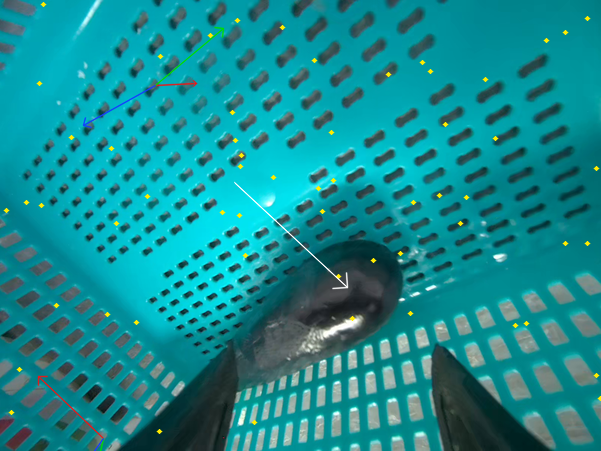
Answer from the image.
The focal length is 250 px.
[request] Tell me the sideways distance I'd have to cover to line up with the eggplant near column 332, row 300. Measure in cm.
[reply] right: 0.1
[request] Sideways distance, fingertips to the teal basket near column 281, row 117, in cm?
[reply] left: 2.2
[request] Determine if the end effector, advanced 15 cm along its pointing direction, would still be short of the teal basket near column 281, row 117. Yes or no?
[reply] No.
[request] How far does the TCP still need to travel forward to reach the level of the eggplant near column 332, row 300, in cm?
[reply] 2.8
